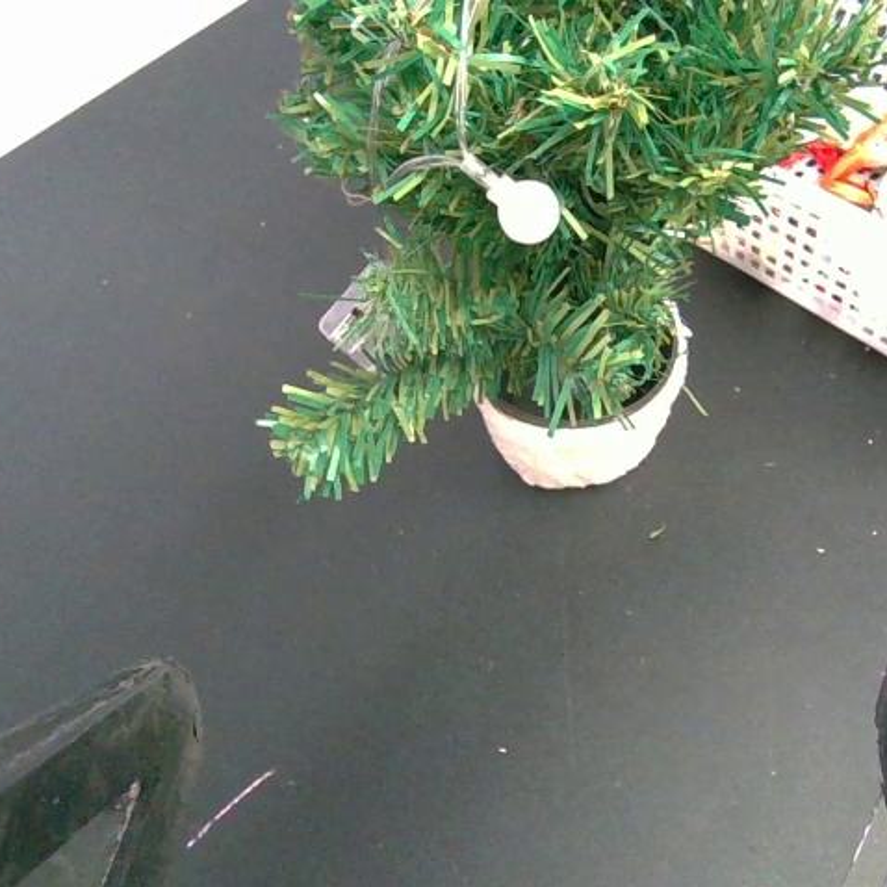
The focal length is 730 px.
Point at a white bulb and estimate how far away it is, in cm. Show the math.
Position in the image: (527, 203)
Edges: (525, 180), (525, 244)
Span in the image = 244 - 180 = 64 px
Real span ~ 1.5 cm
Depth = focal length * real span / span in the image = 730 * 1.5 / 64 = 17.1 cm
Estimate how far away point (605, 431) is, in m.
0.313
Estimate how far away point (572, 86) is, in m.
0.159
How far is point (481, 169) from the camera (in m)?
0.179
